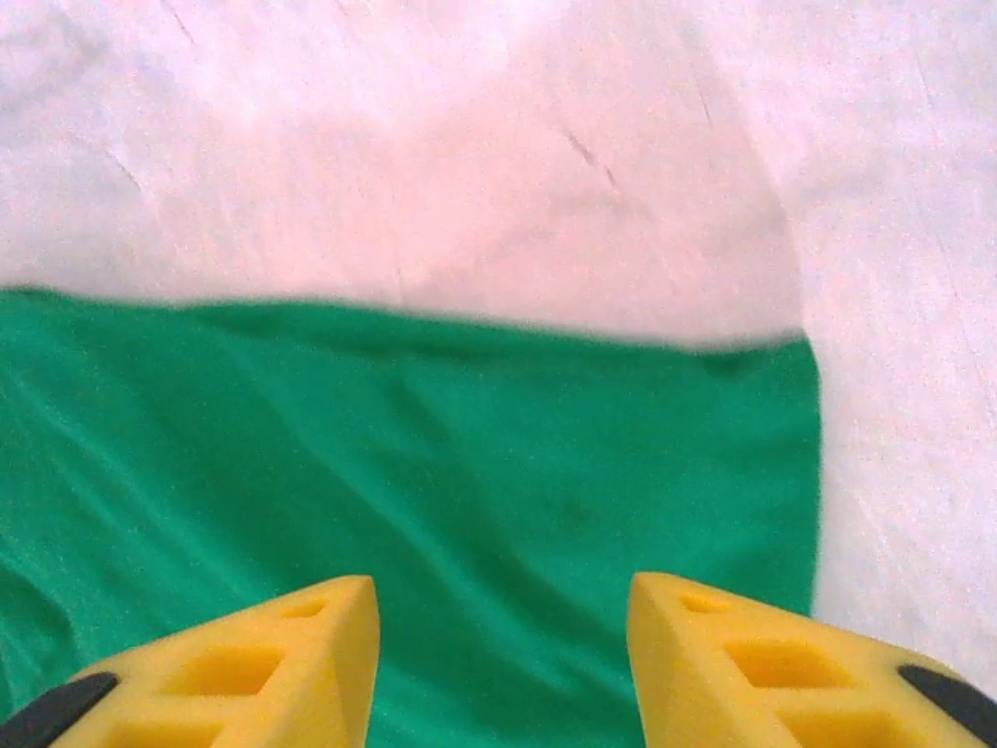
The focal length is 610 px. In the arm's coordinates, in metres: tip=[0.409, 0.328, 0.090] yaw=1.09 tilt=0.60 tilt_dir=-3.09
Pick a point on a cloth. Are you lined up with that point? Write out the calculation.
Cloth: pixel (206, 460)
Spot straight below the gripper: (582, 528)
Offset right in the picture ≈ -0.118 m
Offset up in the picture ≈ 0.015 m
Picture right, in the arm's axes = (cos(yaw), sin(yaw)) = (cos(1.09), sin(1.09)) = (0.462, 0.887)
Picture up, in the arm's axes = (-sin(yaw), cos(yaw)) = (-0.887, 0.462)
Move = offset right · picture right + offset up · picture up = -0.118 · (0.462, 0.887) + 0.015 · (-0.887, 0.462) = (-0.068, -0.098) m
New position = tip + move = (0.409, 0.328) + (-0.068, -0.098) = (0.341, 0.230) m
Length of the move = √((-0.068)² + (-0.098)²) = 0.119 m
Lined up (within 0.02 m)? 0.119 ≥ 0.02, so no
